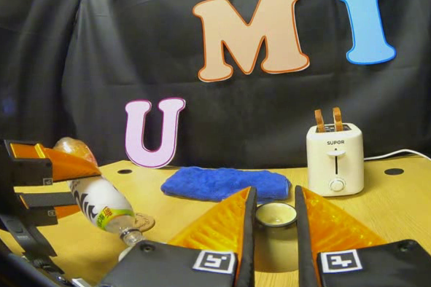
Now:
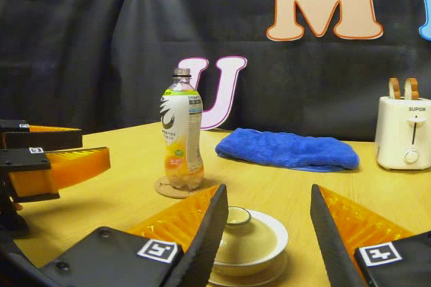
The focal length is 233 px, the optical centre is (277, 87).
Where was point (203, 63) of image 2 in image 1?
[147, 105]
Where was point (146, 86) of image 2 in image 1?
[98, 130]
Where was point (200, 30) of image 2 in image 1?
[141, 72]
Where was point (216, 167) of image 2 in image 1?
[163, 205]
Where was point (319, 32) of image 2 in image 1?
[247, 70]
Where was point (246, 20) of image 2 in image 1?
[181, 61]
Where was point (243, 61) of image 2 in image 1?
[182, 102]
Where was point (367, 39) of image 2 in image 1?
[294, 72]
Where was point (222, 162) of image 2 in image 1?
[167, 200]
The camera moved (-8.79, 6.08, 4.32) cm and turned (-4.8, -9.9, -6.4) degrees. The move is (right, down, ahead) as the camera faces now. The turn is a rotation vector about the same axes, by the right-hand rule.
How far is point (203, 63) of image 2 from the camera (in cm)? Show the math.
In image 1: (147, 105)
Lens distortion: too large to triangulate
Estimated depth ≈ 82.4 cm
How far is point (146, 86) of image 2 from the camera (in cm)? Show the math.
In image 1: (98, 130)
Lens distortion: too large to triangulate
Estimated depth ≈ 90.9 cm
